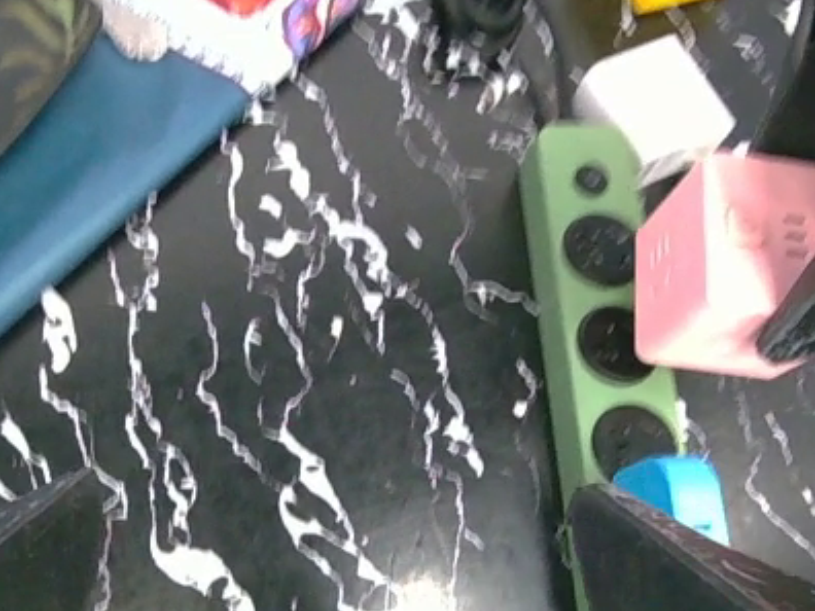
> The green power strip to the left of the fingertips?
No.
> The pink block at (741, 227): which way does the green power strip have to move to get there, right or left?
Right.
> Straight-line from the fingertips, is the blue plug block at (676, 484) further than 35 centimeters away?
No.
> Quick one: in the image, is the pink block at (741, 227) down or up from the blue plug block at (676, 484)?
Up.
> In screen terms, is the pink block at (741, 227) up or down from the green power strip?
Up.
